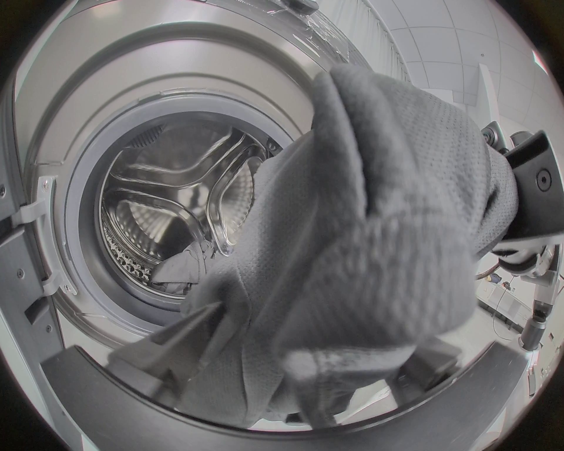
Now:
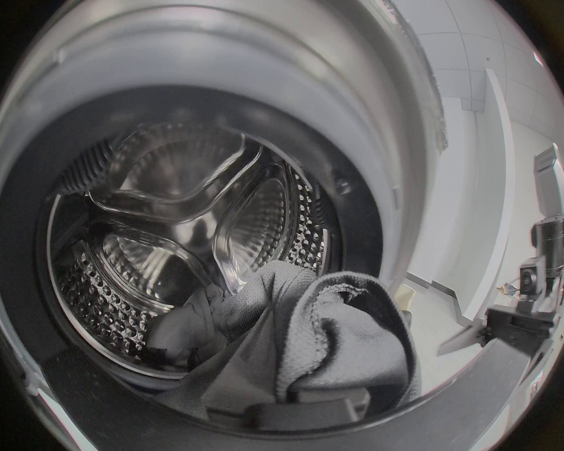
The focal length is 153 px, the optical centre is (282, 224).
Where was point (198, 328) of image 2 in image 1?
[193, 268]
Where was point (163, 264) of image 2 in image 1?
[167, 225]
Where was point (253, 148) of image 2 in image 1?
[238, 134]
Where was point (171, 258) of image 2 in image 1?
[174, 220]
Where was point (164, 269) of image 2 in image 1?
[167, 231]
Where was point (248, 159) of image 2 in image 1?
[234, 142]
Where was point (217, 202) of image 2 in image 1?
[209, 175]
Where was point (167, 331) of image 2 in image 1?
[169, 268]
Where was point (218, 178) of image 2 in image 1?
[210, 155]
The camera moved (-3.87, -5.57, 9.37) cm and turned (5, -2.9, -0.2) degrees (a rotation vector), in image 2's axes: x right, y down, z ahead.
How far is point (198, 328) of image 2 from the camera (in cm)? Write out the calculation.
In image 1: (193, 268)
Lens distortion: too large to triangulate
Estimated depth ≈ 21.5 cm
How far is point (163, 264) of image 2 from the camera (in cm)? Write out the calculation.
In image 1: (167, 225)
Lens distortion: too large to triangulate
Estimated depth ≈ 28.2 cm
